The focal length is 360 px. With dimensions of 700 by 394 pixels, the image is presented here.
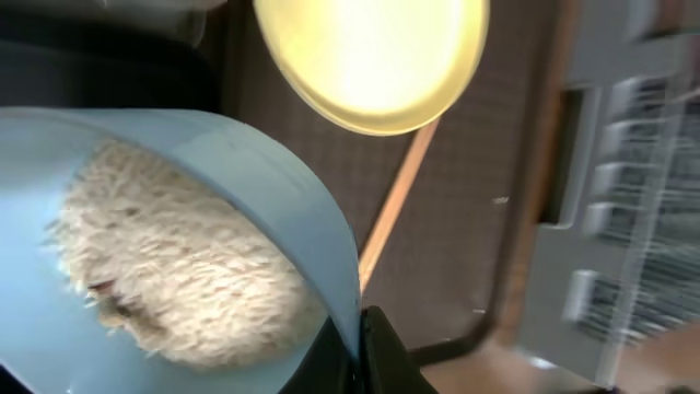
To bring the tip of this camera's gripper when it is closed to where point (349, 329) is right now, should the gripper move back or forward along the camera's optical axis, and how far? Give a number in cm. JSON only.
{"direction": "back", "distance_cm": 2.1}

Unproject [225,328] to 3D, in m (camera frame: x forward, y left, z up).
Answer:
(0.129, 0.046, -0.048)

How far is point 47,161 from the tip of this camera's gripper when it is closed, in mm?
97

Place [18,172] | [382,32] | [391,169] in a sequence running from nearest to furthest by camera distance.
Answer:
[18,172]
[382,32]
[391,169]

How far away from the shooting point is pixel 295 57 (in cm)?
23.5

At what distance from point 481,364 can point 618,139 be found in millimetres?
278

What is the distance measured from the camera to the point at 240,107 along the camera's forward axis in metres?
0.228

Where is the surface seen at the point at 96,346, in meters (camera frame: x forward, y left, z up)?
(0.122, 0.089, -0.052)

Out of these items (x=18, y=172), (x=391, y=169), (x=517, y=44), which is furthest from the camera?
(x=517, y=44)

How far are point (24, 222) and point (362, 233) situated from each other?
21.5 centimetres

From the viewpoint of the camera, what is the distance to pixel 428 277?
0.337m

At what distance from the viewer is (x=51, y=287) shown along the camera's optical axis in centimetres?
11.5

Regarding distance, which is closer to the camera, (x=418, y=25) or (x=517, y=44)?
(x=418, y=25)

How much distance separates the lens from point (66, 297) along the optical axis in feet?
0.386

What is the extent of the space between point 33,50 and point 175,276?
0.152m

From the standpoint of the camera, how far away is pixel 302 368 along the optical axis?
63mm

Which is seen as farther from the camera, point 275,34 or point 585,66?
point 585,66

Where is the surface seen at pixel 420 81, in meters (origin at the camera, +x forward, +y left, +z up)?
(0.285, -0.054, 0.093)

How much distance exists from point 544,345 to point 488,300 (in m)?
0.086

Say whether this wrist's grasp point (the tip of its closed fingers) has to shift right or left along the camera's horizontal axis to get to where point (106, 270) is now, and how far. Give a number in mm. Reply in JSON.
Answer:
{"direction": "left", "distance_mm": 84}

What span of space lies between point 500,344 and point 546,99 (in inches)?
11.05

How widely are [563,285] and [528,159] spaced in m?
0.140

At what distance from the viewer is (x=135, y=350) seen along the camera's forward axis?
0.424 ft

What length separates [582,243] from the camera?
0.362m

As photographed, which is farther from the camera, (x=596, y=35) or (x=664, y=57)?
(x=596, y=35)

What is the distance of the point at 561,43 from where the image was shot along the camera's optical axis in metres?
0.362

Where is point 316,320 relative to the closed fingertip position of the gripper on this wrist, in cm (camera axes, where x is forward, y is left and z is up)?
(3.2, 1.2, -1.0)
